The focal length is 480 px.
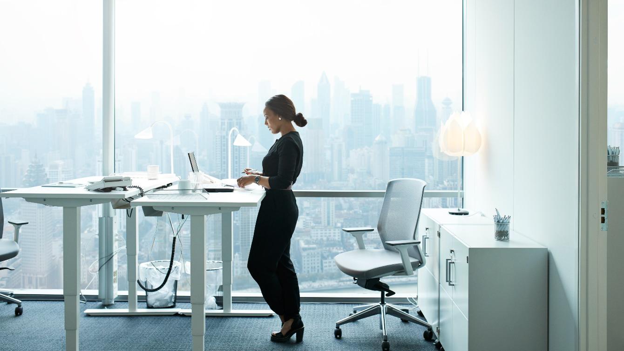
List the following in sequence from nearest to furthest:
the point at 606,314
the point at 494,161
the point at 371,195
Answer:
the point at 606,314 → the point at 494,161 → the point at 371,195

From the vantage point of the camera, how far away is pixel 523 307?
8.23 ft

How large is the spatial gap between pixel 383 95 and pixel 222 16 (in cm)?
155

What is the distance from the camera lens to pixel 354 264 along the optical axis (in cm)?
335

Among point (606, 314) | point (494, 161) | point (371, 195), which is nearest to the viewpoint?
point (606, 314)

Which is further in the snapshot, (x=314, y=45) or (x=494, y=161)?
(x=314, y=45)

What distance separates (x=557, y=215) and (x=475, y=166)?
147 cm

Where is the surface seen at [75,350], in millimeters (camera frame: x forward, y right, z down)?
(2916, -1433, 1060)

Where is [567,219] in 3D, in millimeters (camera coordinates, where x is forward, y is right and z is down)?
(2307, 1227, 209)

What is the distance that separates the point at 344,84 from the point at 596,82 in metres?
2.28

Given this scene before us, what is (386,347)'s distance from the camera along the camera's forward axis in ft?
10.3

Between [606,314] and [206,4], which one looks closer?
[606,314]

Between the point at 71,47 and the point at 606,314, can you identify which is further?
the point at 71,47

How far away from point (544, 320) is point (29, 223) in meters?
4.08

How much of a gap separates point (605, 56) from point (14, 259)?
4623 millimetres

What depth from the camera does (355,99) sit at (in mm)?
4176

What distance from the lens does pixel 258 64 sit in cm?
416

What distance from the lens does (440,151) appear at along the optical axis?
3.87 m

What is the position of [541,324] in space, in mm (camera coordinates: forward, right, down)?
(2486, 1186, 772)

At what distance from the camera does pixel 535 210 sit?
8.77 ft

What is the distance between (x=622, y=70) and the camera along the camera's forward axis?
2656 millimetres

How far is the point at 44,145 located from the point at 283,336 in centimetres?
271

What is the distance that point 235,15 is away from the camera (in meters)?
4.17
